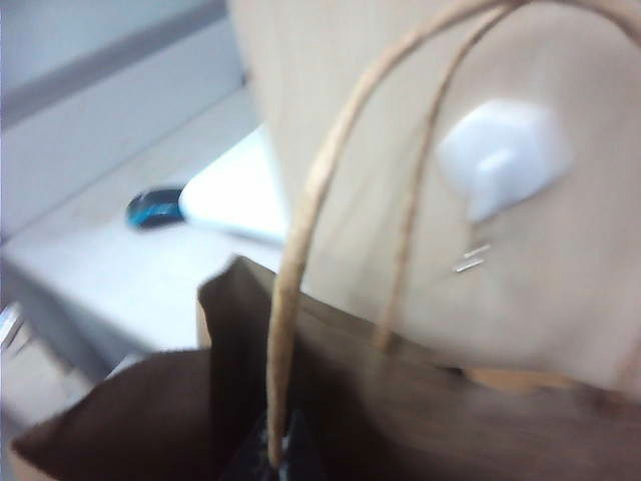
Need to know how much deeper the point at <71, 262> is than the point at <535, 190>. I need it in inches. 17 inches.
camera to the point at <590, 269> distance pls
I need it in inches. 6 inches.
Say which is nearer to the lens: the point at <124, 177> or the point at <621, 94>. The point at <621, 94>.
Checking: how far is the point at <584, 304> from my camera right now? I need it in inches. 6 inches.
Has the point at <173, 98> got more than 58 inches of space between it and the camera? No.
In three-dimensional space, how far apart are the point at <124, 177> and the point at <590, 269>? I need it in inches. 27 inches.
